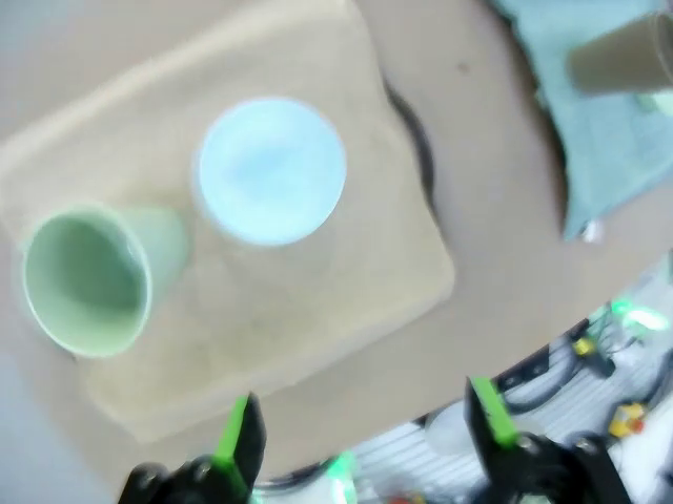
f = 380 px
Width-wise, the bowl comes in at 11.6cm.
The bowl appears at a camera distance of 28.6cm.
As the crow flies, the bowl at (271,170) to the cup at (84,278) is 16.3cm.
